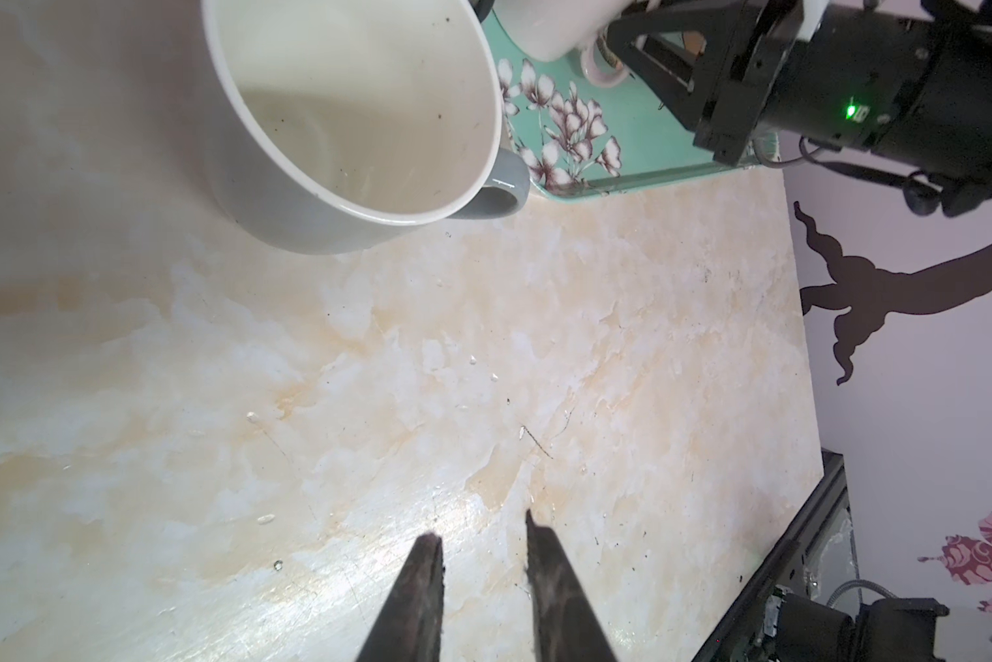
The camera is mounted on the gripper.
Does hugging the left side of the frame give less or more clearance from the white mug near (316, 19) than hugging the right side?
Less
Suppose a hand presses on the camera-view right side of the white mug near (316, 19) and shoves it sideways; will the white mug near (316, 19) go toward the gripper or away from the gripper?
Away from the gripper
